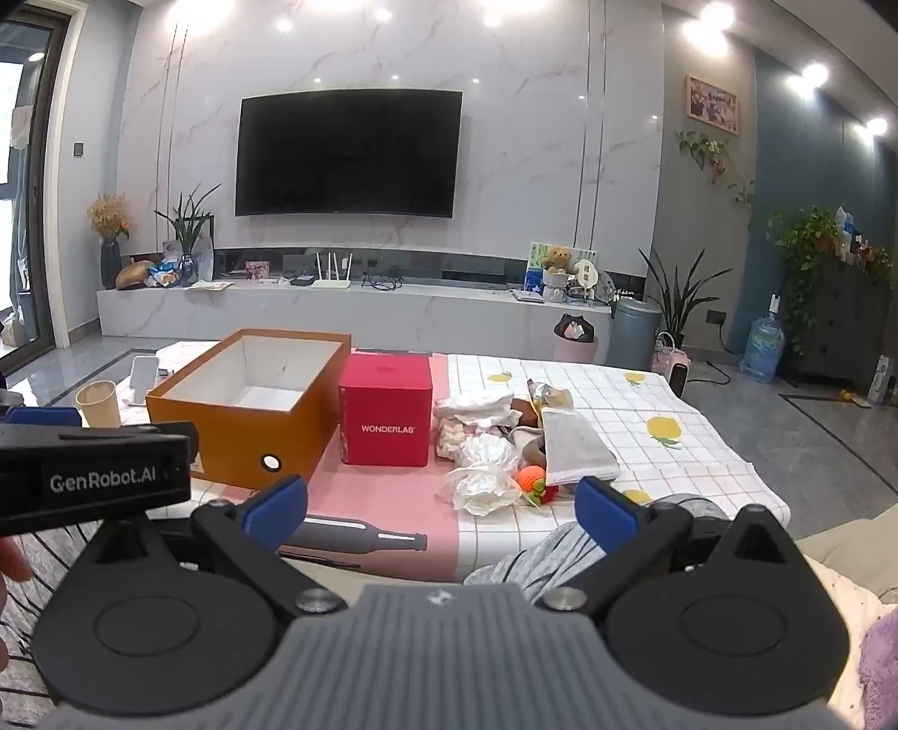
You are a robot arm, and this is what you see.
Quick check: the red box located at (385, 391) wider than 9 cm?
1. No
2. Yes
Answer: 2.
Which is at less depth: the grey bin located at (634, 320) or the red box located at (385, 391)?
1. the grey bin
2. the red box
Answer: 2.
